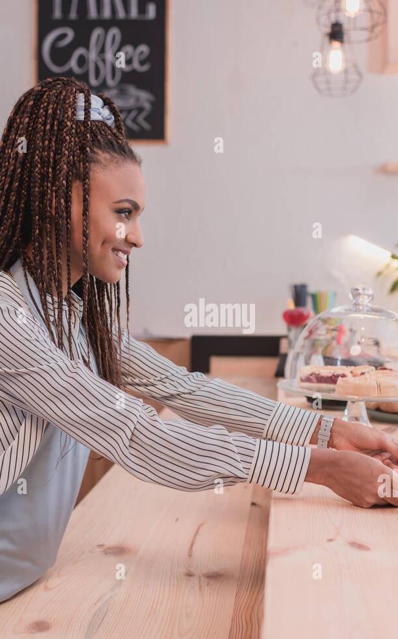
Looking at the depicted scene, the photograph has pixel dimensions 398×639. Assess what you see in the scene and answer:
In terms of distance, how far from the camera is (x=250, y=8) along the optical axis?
12.9 ft

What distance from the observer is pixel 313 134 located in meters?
3.92

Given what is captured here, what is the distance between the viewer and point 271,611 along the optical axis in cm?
78

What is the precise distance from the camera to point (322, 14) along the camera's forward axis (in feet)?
12.7

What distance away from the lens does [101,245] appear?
1.20 meters

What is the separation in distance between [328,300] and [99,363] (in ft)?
7.43

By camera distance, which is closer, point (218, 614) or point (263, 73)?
point (218, 614)

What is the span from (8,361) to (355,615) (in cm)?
58

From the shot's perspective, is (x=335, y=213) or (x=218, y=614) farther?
(x=335, y=213)

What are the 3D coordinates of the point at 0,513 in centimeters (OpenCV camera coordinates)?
(-30, 29, 119)

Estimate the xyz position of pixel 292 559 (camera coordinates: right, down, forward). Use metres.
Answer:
(0.11, 0.28, 0.92)

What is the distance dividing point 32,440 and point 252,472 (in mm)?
324

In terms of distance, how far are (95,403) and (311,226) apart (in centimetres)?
300

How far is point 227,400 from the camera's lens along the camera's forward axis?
4.64 ft

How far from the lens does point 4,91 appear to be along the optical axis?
409 cm

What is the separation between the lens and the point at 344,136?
3.91 metres

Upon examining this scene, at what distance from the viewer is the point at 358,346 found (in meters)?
1.70

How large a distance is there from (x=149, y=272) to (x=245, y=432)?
8.87 feet

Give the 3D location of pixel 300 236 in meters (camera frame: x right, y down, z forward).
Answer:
(0.51, -0.42, 3.95)

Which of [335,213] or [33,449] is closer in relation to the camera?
[33,449]

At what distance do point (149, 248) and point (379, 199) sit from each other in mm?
1182
